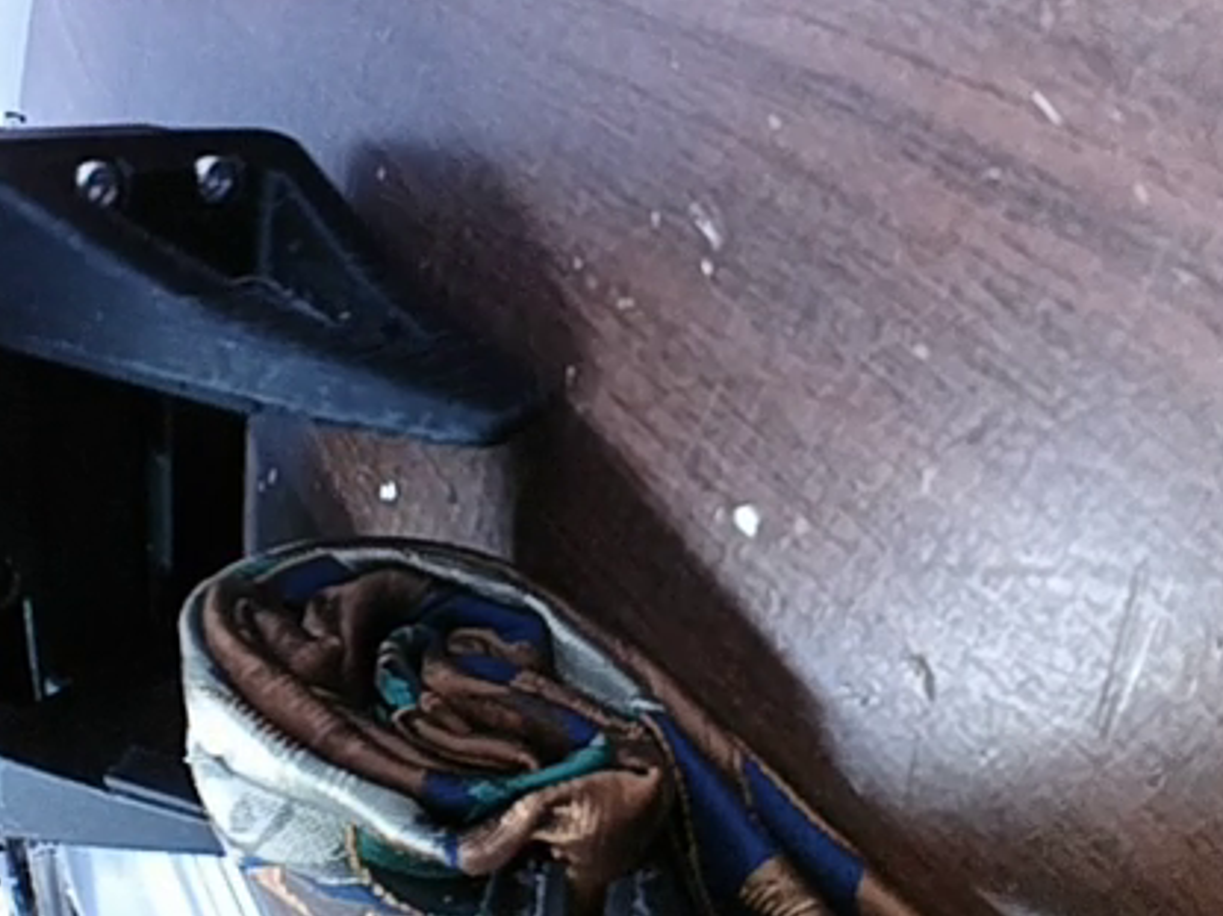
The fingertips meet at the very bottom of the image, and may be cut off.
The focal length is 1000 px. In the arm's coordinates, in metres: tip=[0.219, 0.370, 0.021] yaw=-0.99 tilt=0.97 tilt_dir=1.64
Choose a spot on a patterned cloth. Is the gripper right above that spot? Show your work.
Patterned cloth: at (411, 723)
Spot straight below the gripper: (587, 891)
Gap right in the image ≈ -0.010 m
Gap up in the image ≈ 0.019 m
Image right, in the arm's axes = (cos(yaw), sin(yaw)) = (cos(-0.99), sin(-0.99)) = (0.549, -0.836)
Image up, in the arm's axes = (-sin(yaw), cos(yaw)) = (0.836, 0.549)
Move = gap right × image right + gap up × image up = -0.010 × (0.549, -0.836) + 0.019 × (0.836, 0.549) = (0.010, 0.019) m
Target = tip + move = (0.219, 0.370) + (0.010, 0.019) = (0.229, 0.389) m
Distance to move = √(0.010² + 0.019²) = 0.021 m
Lined up (within 0.02 m)? 0.021 ≥ 0.02, so no
